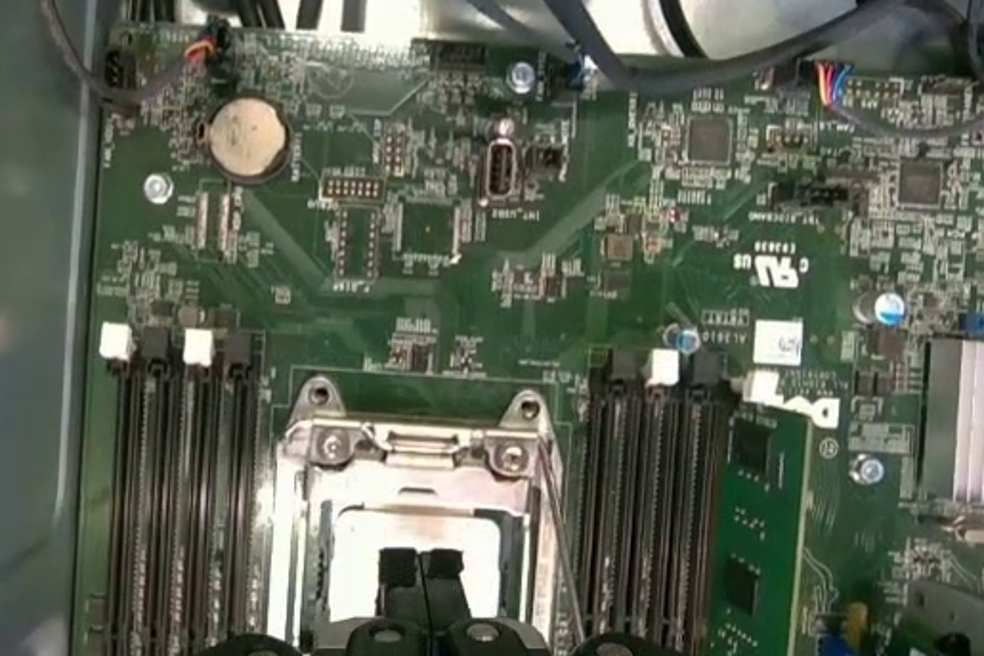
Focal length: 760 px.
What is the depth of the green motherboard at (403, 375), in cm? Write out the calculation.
Physical span: about 22.5 cm
Edge pixels: (88, 364), (927, 394)
Span in the image = sqrt((927 - 88)^2 + (394 - 364)^2) = 840 px
Depth = focal length * physical span / span in the image = 760 * 22.5 / 840 = 20.4 cm
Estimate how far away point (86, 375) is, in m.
0.201
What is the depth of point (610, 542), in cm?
20.0
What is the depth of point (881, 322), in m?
0.195
